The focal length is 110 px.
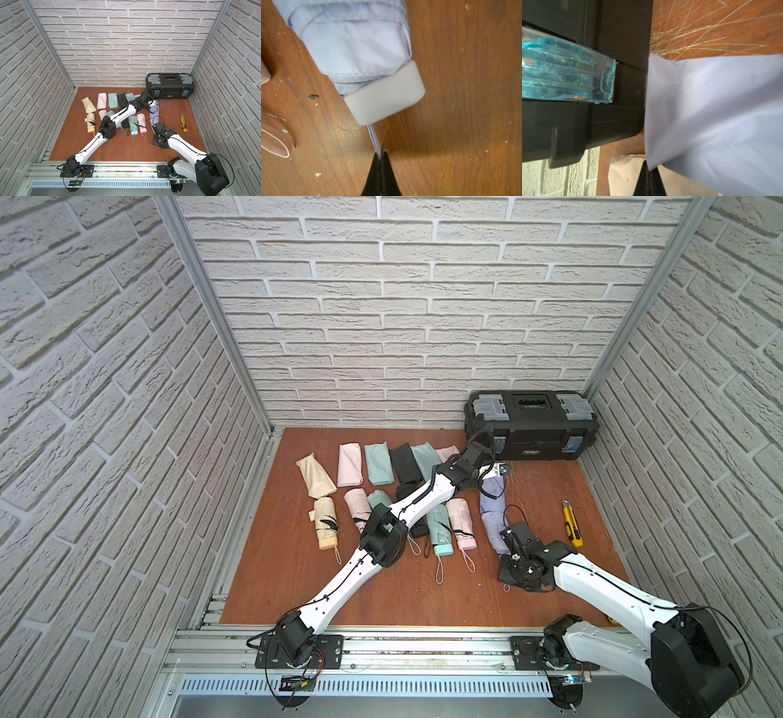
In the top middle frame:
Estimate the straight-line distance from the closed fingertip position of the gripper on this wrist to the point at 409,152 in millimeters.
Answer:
27

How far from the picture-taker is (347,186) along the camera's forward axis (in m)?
0.117

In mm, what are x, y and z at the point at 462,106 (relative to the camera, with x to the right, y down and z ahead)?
(59, 6, 97)

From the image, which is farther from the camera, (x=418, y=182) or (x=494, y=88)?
(x=418, y=182)

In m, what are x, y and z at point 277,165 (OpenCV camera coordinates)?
(-0.126, 0.069, 0.112)

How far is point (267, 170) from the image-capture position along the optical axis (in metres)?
0.114

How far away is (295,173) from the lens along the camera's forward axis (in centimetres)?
11.4

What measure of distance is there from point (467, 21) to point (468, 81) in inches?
1.58

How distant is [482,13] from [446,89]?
5.4 centimetres

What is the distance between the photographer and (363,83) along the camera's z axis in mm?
63

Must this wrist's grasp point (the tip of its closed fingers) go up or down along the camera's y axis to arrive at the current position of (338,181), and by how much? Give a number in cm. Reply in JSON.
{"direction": "down", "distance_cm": 3.5}

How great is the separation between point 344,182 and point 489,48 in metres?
0.174

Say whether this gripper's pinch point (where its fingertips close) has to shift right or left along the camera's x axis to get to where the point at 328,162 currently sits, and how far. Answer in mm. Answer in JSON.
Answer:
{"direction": "left", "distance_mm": 59}

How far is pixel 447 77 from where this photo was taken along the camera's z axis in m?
0.091

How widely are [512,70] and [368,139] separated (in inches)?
4.97

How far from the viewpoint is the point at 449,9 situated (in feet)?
0.263

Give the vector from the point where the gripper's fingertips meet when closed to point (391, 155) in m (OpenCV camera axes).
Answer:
(0.007, 0.002, 0.012)

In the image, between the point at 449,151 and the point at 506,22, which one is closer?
the point at 506,22

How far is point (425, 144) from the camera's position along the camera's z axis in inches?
4.13

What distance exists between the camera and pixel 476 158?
10.9cm

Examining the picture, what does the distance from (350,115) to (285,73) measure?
0.216 ft

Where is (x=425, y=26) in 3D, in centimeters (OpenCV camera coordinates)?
(2.5, -4.9, 8.2)

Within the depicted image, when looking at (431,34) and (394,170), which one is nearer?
(431,34)

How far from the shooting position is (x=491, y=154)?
107 millimetres

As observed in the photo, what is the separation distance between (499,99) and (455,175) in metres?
0.075
